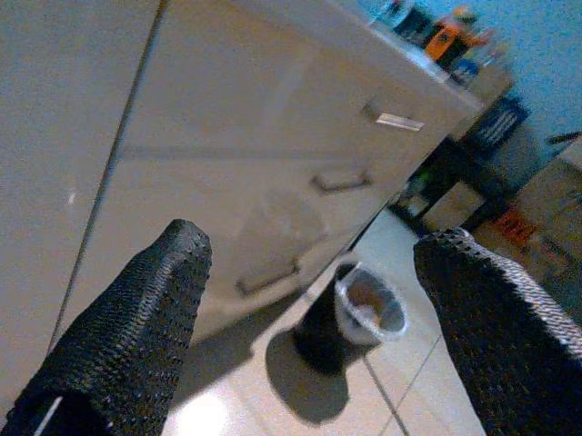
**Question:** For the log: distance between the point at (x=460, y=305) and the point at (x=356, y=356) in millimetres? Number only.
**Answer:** 948

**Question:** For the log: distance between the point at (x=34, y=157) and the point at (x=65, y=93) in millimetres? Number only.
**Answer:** 53

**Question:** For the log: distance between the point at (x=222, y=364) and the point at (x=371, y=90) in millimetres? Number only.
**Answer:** 693

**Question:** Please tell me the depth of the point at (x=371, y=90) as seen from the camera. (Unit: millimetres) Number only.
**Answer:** 487

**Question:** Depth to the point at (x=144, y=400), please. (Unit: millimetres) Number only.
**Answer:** 60

